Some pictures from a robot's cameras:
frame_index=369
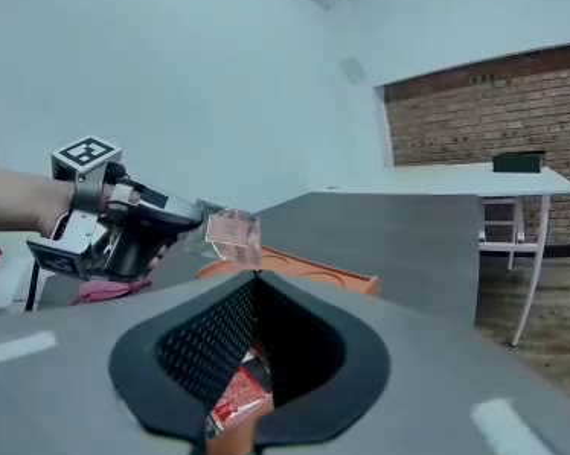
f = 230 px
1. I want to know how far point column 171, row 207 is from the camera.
The camera is 0.231 m from point column 171, row 207.
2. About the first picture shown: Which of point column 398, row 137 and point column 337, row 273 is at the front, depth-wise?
Should be point column 337, row 273.
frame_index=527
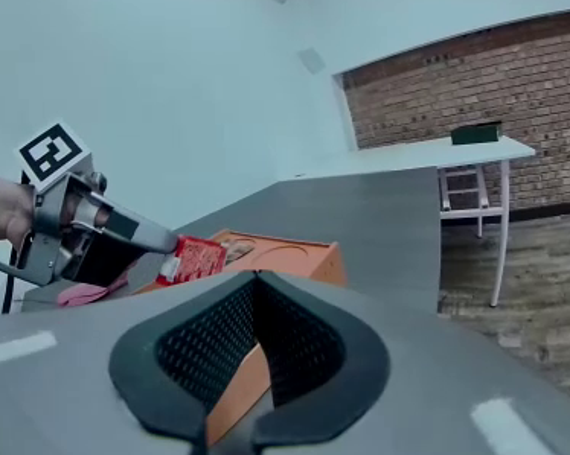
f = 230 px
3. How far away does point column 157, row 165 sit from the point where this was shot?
0.708 m from the camera.
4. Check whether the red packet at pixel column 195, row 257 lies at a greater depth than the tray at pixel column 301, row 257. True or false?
False.
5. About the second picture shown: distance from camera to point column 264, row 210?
Close to 0.804 m.
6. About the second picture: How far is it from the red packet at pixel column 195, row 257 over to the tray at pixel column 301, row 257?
Around 0.146 m.
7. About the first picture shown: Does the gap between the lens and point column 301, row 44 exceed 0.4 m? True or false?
True.
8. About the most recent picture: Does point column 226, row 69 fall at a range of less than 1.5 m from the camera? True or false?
True.
